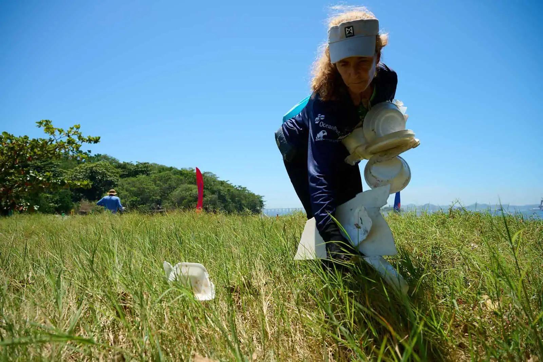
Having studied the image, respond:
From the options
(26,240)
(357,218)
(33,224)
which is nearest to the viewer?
(357,218)

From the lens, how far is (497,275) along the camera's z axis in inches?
52.0

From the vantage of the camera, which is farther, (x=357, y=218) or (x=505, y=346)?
(x=357, y=218)

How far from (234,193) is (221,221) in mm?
34478

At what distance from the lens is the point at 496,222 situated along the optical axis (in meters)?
3.07

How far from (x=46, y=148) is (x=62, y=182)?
0.95 metres

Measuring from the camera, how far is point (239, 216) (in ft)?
15.8

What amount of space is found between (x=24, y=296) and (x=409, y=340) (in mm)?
1577

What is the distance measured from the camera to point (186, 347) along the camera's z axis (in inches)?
46.4

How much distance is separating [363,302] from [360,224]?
0.36 metres

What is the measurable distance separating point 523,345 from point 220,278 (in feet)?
4.21

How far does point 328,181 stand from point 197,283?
844mm

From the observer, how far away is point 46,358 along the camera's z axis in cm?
95

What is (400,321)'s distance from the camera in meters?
1.29

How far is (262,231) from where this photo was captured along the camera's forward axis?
2.87 meters

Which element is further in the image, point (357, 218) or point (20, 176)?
point (20, 176)

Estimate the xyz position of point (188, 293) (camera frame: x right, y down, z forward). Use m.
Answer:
(-0.32, 0.43, 1.29)

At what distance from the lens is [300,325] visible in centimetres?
137

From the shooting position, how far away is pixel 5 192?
787cm

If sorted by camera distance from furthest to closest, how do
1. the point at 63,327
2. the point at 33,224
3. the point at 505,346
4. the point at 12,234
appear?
the point at 33,224, the point at 12,234, the point at 63,327, the point at 505,346

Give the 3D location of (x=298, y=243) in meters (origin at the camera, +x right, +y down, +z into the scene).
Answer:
(0.19, 0.44, 2.33)

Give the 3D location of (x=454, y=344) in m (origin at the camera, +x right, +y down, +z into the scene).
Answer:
(0.64, 0.57, 1.17)

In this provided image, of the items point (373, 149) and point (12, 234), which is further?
point (12, 234)
